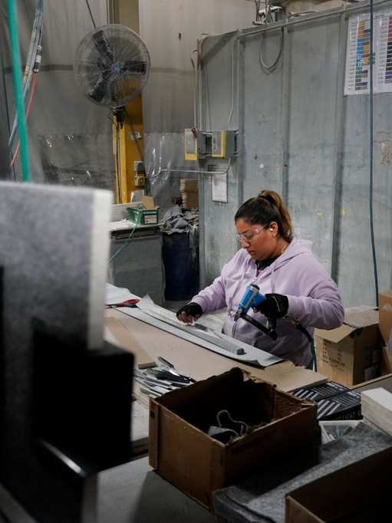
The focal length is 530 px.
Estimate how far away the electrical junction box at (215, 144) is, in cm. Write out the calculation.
Endpoints: (198, 144), (237, 144)
Physical span ≈ 31.2 cm
Span in pixels = 237 − 198 = 39 px
Distance from the camera = focal length × physical span ÷ span in pixels = 530 × 31.2 ÷ 39 = 424.0 cm
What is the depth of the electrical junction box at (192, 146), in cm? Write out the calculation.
Endpoints: (190, 128), (191, 161)
Physical span ≈ 27.9 cm
Span in pixels = √((191 − 190)² + (161 − 128)²) = 33 px
Distance from the camera = focal length × physical span ÷ span in pixels = 530 × 27.9 ÷ 33 = 448.1 cm
